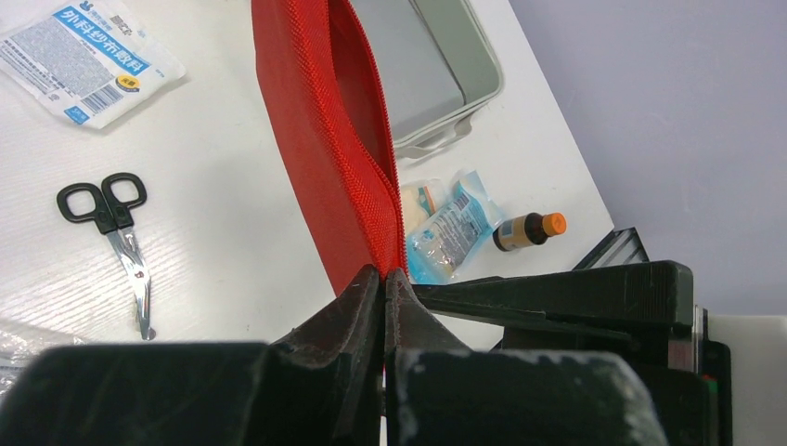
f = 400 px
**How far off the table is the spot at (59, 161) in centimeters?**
0.0 centimetres

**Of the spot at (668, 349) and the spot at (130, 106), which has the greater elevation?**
the spot at (668, 349)

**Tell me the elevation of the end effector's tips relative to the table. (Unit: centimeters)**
28.5 centimetres

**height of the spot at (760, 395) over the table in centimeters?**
35.9 centimetres

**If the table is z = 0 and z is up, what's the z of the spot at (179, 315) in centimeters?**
0.0 centimetres

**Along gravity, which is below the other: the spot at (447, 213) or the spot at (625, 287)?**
the spot at (447, 213)

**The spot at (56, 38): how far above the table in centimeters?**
1.8 centimetres

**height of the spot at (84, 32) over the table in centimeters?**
2.0 centimetres

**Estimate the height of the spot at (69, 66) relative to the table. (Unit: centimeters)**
1.5 centimetres

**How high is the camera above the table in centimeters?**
41.4 centimetres

